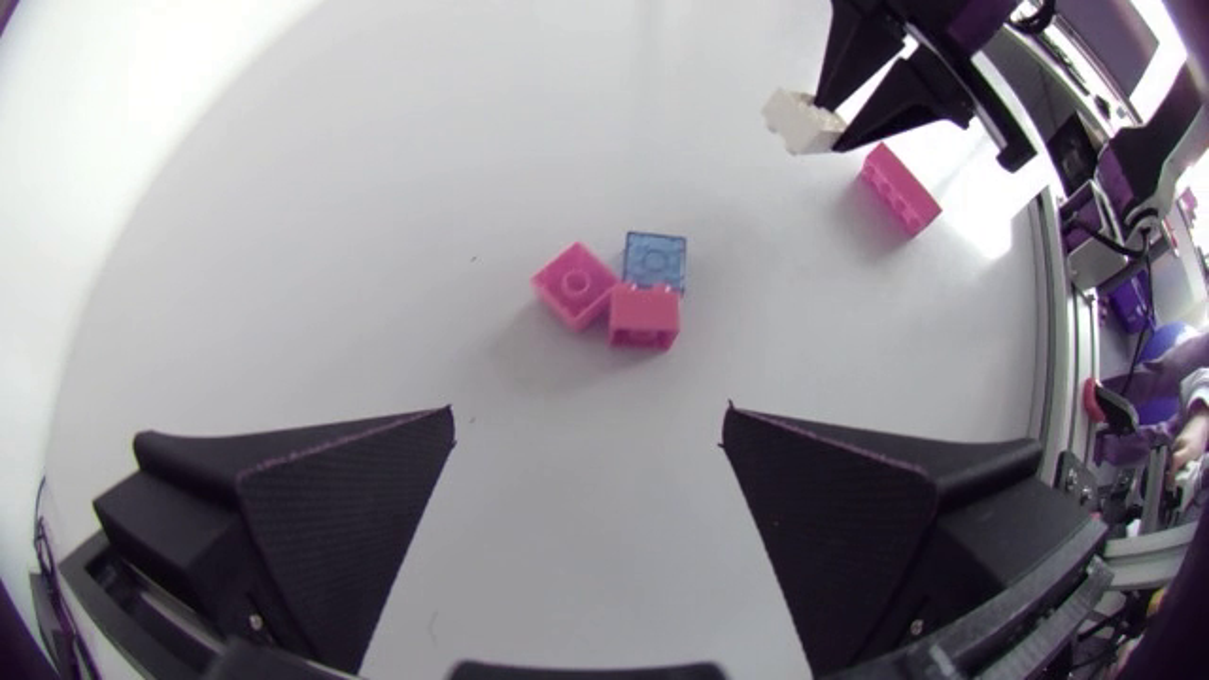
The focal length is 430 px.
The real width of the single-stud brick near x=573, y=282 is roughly 0.034 meters.
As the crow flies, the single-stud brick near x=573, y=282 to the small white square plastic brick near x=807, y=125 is 0.146 meters.
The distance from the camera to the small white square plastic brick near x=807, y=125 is 0.183 meters.
